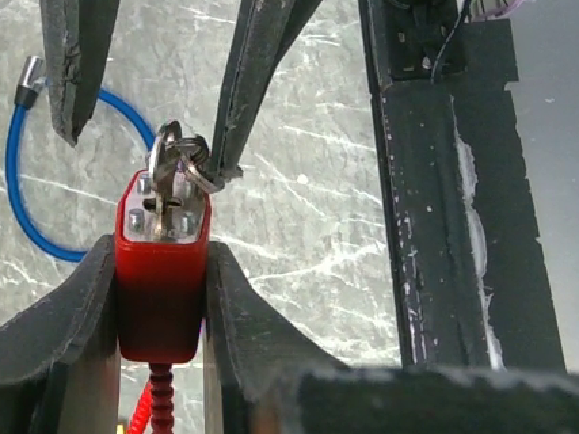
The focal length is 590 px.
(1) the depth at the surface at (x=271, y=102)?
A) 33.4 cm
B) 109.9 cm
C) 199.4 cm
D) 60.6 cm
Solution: D
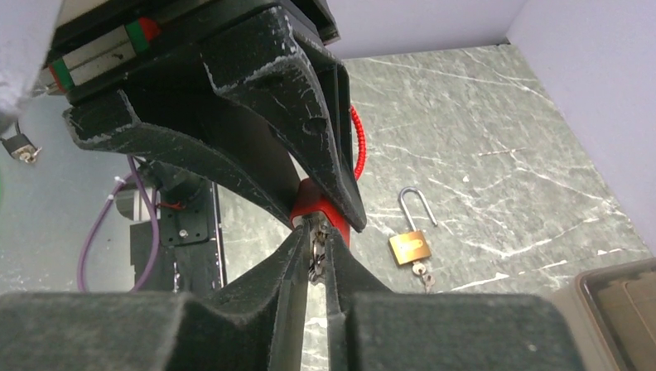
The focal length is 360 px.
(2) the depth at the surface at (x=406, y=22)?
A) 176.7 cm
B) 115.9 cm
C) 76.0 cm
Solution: C
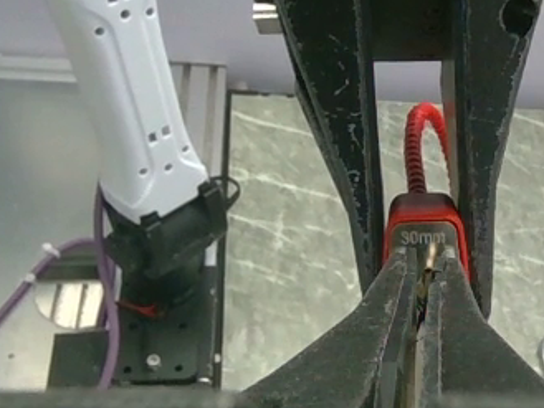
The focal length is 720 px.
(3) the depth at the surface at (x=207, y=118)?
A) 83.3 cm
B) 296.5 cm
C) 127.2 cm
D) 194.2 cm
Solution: A
